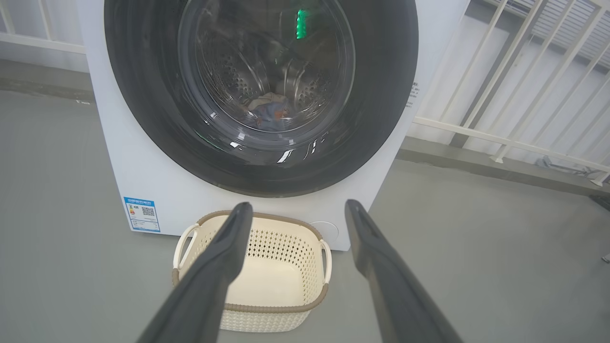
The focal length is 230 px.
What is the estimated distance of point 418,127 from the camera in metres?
1.443

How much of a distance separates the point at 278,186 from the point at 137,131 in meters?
0.270

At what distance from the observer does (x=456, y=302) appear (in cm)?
59.9

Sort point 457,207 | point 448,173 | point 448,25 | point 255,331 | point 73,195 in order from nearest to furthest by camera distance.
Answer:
1. point 448,25
2. point 255,331
3. point 73,195
4. point 457,207
5. point 448,173

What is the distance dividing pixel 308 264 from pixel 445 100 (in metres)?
1.260

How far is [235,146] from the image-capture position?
439mm

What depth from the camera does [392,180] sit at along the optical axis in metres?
1.060

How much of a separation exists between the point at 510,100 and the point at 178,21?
164.8cm

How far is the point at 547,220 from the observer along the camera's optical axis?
1.061 metres

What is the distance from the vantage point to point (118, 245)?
0.537 metres

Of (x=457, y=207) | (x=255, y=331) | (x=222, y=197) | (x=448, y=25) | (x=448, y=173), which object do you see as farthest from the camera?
(x=448, y=173)

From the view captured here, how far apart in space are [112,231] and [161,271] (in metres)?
0.182

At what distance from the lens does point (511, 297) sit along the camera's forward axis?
0.647m

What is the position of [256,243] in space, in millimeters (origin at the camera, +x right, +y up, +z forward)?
(-118, -185, 569)

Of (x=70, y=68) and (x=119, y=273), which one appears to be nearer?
(x=119, y=273)

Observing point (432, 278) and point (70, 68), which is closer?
point (432, 278)

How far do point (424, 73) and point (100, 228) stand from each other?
31.16 inches

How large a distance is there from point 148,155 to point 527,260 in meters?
1.199

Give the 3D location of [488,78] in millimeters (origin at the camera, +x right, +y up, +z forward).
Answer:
(1007, 492, 1251)

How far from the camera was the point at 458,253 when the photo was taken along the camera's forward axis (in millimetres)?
756

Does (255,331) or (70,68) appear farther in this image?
(70,68)

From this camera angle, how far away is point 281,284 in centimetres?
55.1

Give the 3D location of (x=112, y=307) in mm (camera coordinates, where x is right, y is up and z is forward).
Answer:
(-370, -269, 432)
